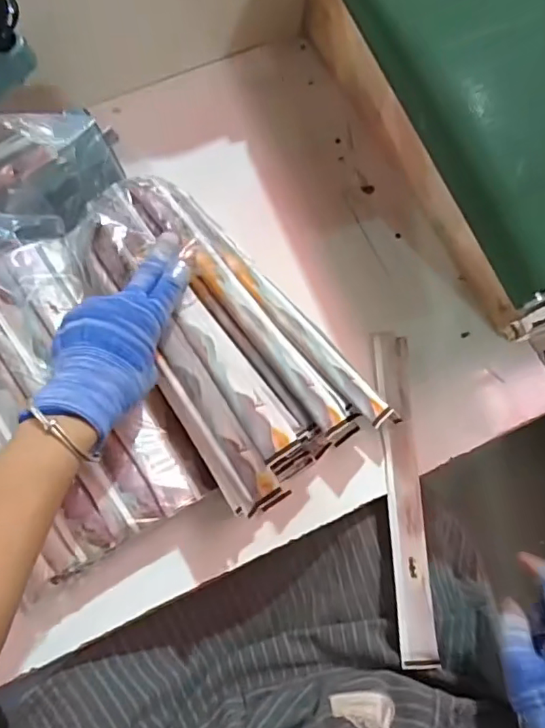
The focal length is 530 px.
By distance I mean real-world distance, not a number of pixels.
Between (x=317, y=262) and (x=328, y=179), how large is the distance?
3.93 inches

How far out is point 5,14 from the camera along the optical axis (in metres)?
0.378

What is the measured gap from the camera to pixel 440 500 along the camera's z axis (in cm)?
91.0

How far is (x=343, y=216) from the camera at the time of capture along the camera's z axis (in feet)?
1.782

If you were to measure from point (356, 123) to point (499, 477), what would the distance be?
2.079ft

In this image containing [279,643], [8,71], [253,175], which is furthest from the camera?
[253,175]

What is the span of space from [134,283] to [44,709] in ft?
1.130

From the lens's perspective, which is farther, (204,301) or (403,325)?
(403,325)

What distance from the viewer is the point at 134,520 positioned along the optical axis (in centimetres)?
40.8

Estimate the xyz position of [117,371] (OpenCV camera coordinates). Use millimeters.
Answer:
(-105, 5, 358)

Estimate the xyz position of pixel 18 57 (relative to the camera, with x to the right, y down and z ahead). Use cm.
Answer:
(-19.4, -23.3, 40.1)

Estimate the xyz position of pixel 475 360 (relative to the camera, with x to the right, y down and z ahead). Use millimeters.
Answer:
(192, -3, 499)

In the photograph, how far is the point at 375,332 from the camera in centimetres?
49.9

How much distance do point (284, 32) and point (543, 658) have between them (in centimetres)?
66.1

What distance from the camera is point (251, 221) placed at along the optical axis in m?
0.547

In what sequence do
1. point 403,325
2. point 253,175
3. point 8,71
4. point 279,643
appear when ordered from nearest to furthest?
point 8,71, point 279,643, point 403,325, point 253,175

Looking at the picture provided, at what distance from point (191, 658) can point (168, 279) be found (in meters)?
0.334

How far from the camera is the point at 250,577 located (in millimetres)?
493

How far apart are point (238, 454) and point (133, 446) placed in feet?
0.289

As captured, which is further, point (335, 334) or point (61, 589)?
point (335, 334)

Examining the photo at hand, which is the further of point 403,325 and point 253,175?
point 253,175

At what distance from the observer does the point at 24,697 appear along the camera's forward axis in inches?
16.83

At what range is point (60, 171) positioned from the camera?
478 mm
